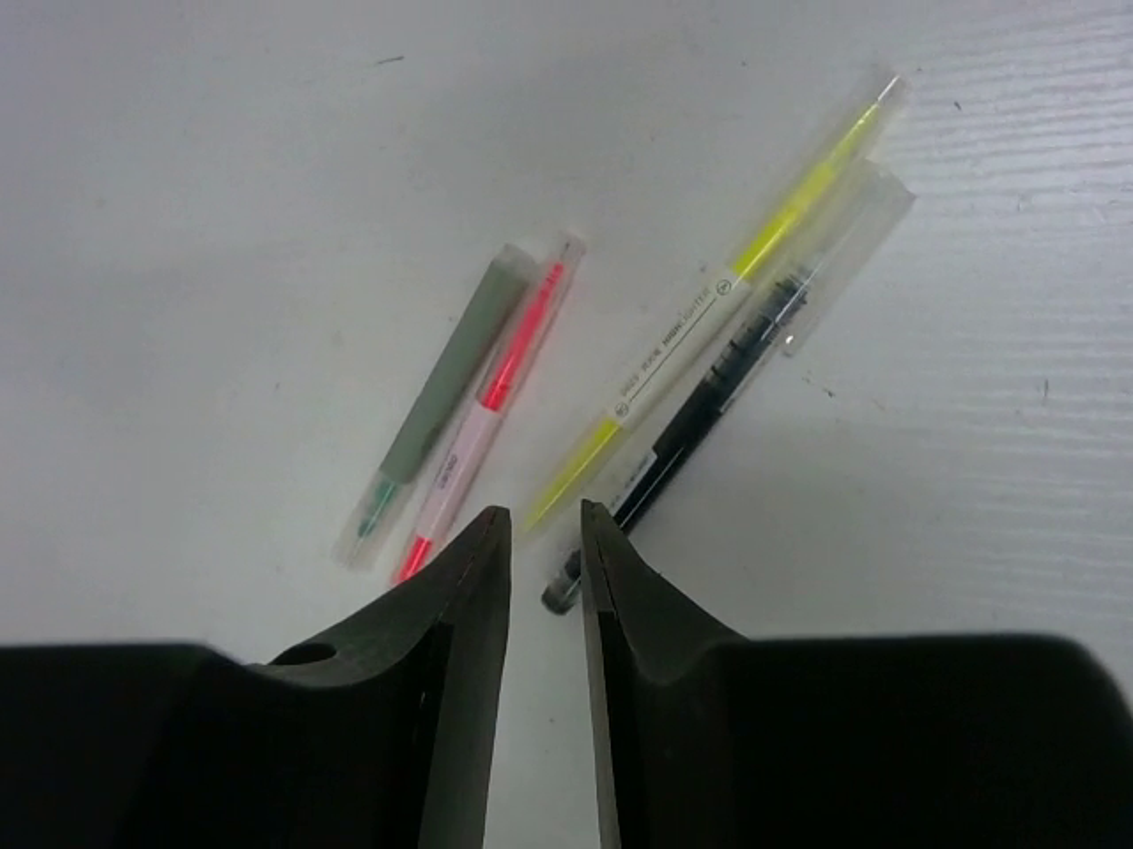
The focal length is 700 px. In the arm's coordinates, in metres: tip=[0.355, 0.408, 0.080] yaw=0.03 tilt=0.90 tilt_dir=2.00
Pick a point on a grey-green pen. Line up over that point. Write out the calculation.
Grey-green pen: pixel (514, 269)
Where the gripper would land: (626, 488)
Gap right in the picture ≈ -0.030 m
Gap up in the picture ≈ 0.060 m
Picture right, in the arm's axes = (cos(yaw), sin(yaw)) = (cos(0.03), sin(0.03)) = (1.000, 0.030)
Picture up, in the arm's axes = (-sin(yaw), cos(yaw)) = (-0.030, 1.000)
Move = gap right × picture right + gap up × picture up = -0.030 × (1.000, 0.030) + 0.060 × (-0.030, 1.000) = (-0.032, 0.059) m
Target = tip + move = (0.355, 0.408) + (-0.032, 0.059) = (0.323, 0.467) m
Length of the move = √((-0.032)² + 0.059²) = 0.067 m
Lined up before moving (within 0.02 m)? 0.067 ≥ 0.02, so no
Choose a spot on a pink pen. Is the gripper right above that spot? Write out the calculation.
Pink pen: pixel (514, 361)
Where the gripper would land: (626, 488)
Gap right in the picture ≈ -0.032 m
Gap up in the picture ≈ 0.035 m
Picture right, in the arm's axes = (cos(yaw), sin(yaw)) = (cos(0.03), sin(0.03)) = (1.000, 0.030)
Picture up, in the arm's axes = (-sin(yaw), cos(yaw)) = (-0.030, 1.000)
Move = gap right × picture right + gap up × picture up = -0.032 × (1.000, 0.030) + 0.035 × (-0.030, 1.000) = (-0.033, 0.034) m
Target = tip + move = (0.355, 0.408) + (-0.033, 0.034) = (0.322, 0.442) m
Length of the move = √((-0.033)² + 0.034²) = 0.047 m
Lined up (within 0.02 m)? 0.047 ≥ 0.02, so no
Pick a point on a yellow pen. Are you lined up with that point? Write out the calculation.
Yellow pen: pixel (717, 299)
Where the gripper would land: (626, 488)
Gap right in the picture ≈ 0.025 m
Gap up in the picture ≈ 0.048 m
Picture right, in the arm's axes = (cos(yaw), sin(yaw)) = (cos(0.03), sin(0.03)) = (1.000, 0.030)
Picture up, in the arm's axes = (-sin(yaw), cos(yaw)) = (-0.030, 1.000)
Move = gap right × picture right + gap up × picture up = 0.025 × (1.000, 0.030) + 0.048 × (-0.030, 1.000) = (0.024, 0.049) m
Target = tip + move = (0.355, 0.408) + (0.024, 0.049) = (0.379, 0.457) m
Length of the move = √(0.024² + 0.049²) = 0.055 m
Lined up (within 0.02 m)? 0.055 ≥ 0.02, so no
